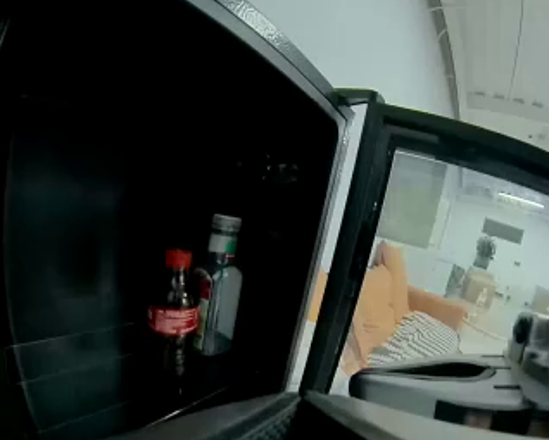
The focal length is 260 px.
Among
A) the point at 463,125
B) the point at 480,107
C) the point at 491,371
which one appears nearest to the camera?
the point at 491,371

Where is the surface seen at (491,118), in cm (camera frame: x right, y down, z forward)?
(285.5, -150.7, 282.4)

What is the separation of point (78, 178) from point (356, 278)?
42.0cm

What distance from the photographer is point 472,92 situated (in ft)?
8.867

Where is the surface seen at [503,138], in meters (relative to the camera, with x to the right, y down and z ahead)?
(0.253, -0.103, 0.232)

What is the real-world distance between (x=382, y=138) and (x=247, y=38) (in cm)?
18.1

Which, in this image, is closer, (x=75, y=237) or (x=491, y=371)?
(x=491, y=371)

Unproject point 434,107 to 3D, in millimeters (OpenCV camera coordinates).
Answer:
(1467, -1114, 2169)

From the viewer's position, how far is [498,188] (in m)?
0.258

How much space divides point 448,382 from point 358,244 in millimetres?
190

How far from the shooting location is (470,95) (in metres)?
2.740

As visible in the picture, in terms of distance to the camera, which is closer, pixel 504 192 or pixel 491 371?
pixel 491 371

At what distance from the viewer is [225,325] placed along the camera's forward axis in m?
0.375

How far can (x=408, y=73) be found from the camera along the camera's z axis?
4.778ft

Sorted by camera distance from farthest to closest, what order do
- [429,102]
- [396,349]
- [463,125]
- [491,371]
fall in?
[429,102] → [396,349] → [463,125] → [491,371]

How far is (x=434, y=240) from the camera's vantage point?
0.288 m

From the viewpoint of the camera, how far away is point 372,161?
28.5 centimetres

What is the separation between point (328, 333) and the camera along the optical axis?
0.295 meters

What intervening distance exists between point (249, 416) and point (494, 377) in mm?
142

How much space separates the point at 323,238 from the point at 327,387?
8.16 inches

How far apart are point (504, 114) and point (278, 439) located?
4.091 meters

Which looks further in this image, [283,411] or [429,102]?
[429,102]

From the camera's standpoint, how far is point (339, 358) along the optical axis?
0.307 meters
